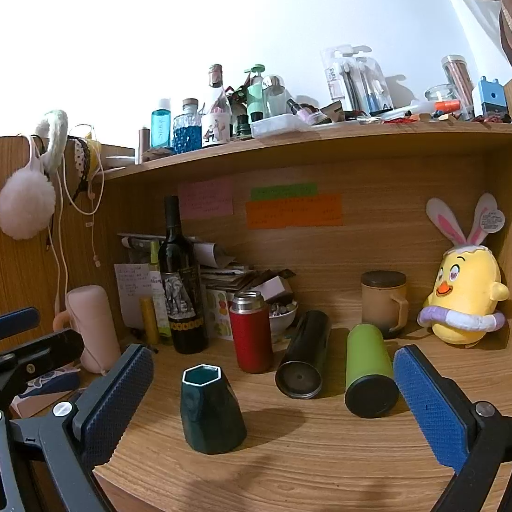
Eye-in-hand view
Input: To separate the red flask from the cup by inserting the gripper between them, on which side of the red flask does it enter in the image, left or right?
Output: right
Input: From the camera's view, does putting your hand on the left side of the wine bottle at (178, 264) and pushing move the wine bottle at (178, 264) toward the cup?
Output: yes
